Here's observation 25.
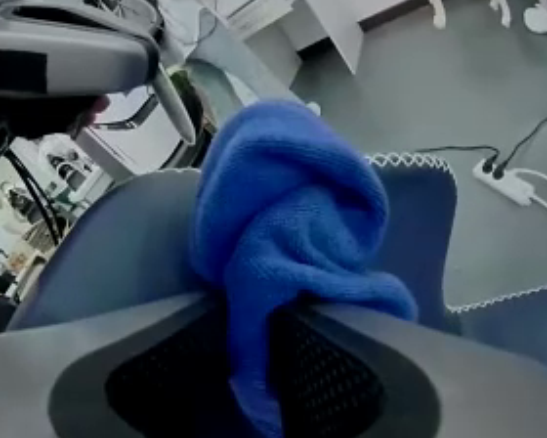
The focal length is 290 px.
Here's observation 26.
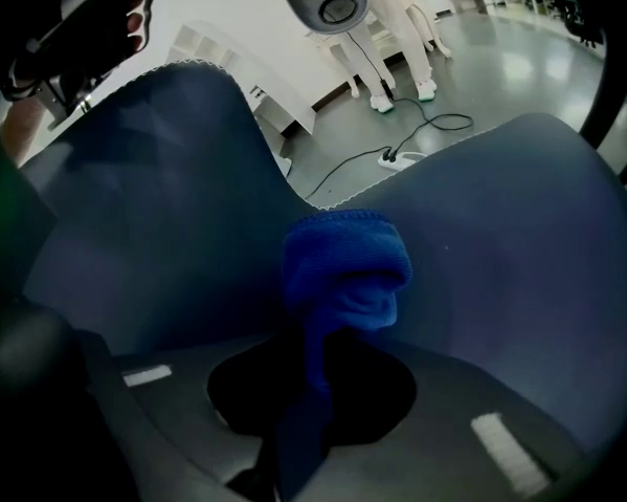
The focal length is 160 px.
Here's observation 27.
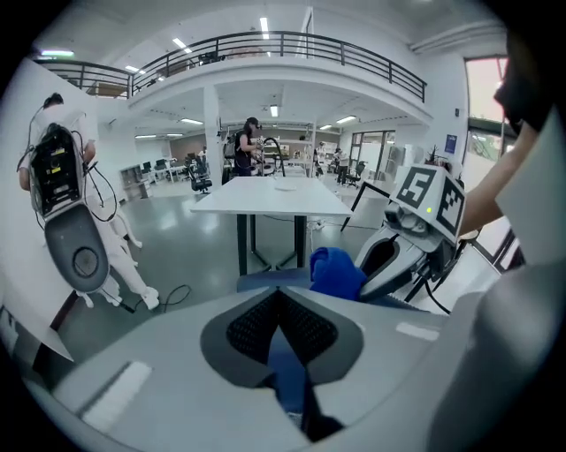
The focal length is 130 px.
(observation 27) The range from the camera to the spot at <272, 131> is 496 centimeters.
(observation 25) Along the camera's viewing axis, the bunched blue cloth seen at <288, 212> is 10 centimeters out.
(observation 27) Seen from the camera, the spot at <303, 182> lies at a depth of 96 centimeters.
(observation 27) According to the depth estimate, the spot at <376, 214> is 225 centimeters from the camera.
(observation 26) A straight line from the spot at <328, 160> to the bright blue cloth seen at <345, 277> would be 124 centimeters long.
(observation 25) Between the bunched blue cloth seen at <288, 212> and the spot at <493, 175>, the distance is 99 centimeters.
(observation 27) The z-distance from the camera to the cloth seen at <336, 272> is 15 centimeters.
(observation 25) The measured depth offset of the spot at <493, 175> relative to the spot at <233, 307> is 70 centimeters.
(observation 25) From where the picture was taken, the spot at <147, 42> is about 12 centimeters away.
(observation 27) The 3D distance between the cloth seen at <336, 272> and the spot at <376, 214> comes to 277 centimeters.
